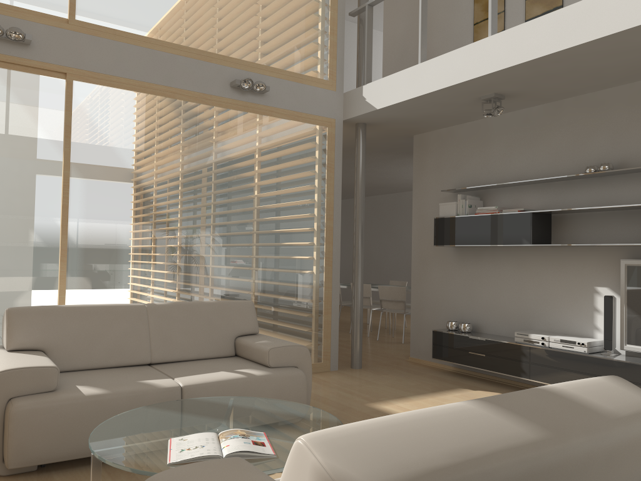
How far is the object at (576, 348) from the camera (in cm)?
475.7
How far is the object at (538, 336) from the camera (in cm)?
504.8
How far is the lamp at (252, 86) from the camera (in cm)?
531.8
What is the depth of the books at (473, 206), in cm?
573.7
